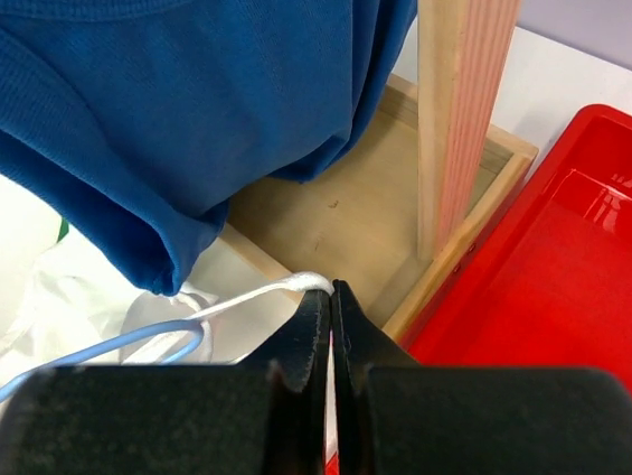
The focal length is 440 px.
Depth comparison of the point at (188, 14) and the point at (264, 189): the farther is the point at (264, 189).
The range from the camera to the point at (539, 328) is 36.8 centimetres.
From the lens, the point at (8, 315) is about 47.1 centimetres away.
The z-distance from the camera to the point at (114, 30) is 13.7 centimetres.
